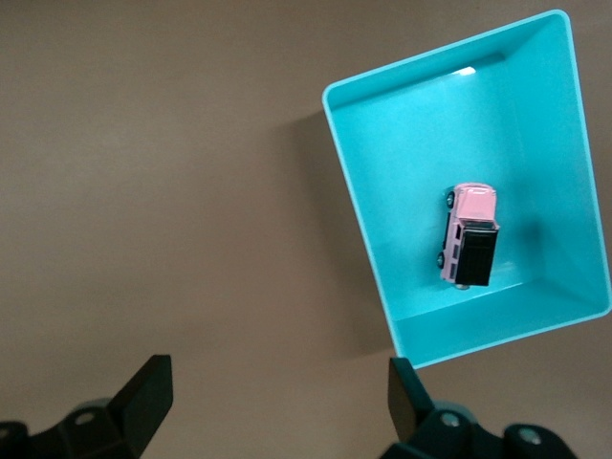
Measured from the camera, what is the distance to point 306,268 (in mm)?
497

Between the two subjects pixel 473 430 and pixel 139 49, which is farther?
pixel 139 49

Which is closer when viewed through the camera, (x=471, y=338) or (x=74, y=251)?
(x=471, y=338)

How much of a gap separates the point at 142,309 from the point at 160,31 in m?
0.359

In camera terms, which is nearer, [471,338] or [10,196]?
[471,338]

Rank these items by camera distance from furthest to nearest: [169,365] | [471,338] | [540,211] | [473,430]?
[540,211], [471,338], [169,365], [473,430]

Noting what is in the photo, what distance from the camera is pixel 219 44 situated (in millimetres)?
442

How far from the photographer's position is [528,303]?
0.460 meters

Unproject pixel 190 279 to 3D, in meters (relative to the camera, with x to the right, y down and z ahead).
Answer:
(-0.159, 0.066, 0.501)

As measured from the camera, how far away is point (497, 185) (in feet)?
1.560

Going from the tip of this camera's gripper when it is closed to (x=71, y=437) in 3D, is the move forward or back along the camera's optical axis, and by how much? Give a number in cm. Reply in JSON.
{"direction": "back", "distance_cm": 6.6}

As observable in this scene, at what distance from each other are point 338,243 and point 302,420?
0.273 m

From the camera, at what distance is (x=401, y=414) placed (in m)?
0.127

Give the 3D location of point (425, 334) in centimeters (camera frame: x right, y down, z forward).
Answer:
(14.9, 13.1, 47.0)

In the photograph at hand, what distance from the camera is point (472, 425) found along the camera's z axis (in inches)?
4.11

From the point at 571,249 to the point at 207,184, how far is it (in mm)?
447

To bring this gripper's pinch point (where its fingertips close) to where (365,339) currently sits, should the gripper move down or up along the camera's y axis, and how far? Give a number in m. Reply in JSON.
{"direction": "down", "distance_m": 0.093}

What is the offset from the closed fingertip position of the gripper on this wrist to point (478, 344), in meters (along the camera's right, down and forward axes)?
(0.205, 0.070, 0.256)

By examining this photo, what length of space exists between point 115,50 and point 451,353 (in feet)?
1.762

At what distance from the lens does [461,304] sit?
50.4 cm

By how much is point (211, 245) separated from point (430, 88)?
341 mm

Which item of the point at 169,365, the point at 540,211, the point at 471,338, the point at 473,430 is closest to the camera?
the point at 473,430

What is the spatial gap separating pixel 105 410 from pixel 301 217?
384mm

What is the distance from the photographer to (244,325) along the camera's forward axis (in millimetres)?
514

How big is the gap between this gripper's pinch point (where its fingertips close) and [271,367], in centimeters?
38.9

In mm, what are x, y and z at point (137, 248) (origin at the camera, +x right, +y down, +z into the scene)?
(-229, 23, 492)

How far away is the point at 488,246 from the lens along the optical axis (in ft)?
1.437
